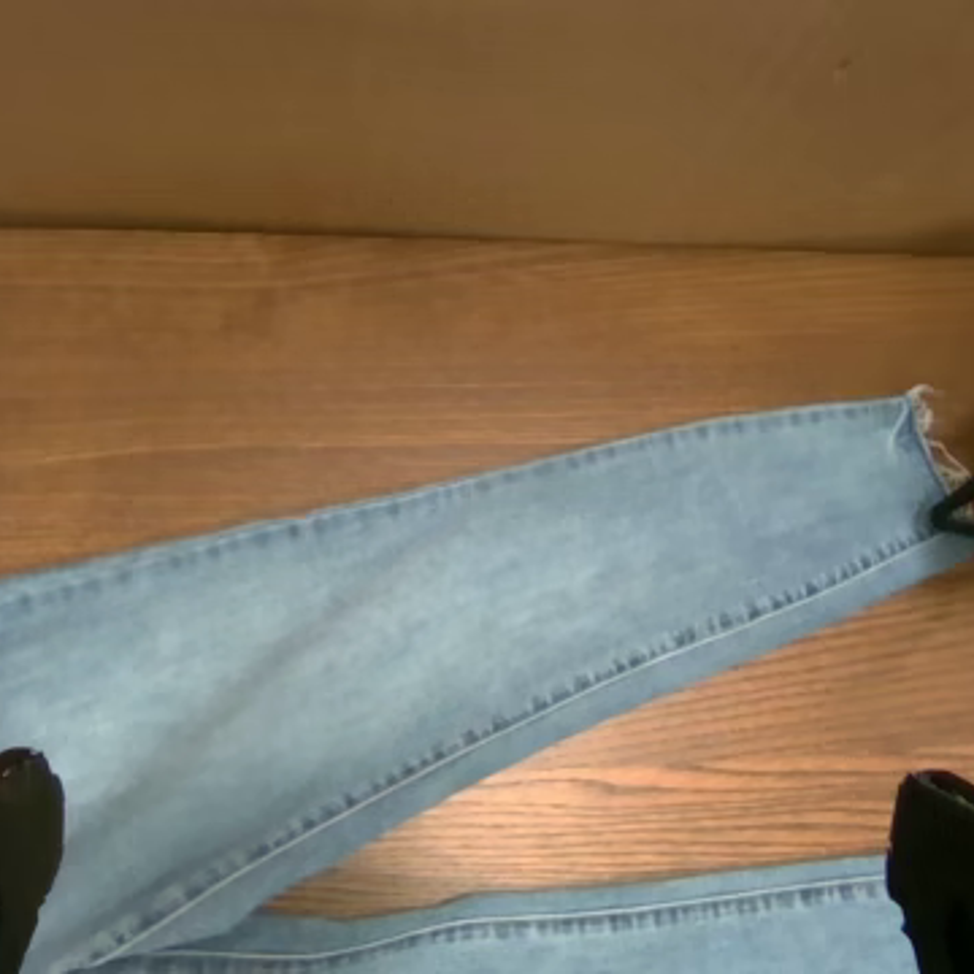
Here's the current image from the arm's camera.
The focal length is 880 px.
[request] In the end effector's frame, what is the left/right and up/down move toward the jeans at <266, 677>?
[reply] 12.7 cm left, then 25.5 cm down
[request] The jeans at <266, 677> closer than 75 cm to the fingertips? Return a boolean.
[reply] True
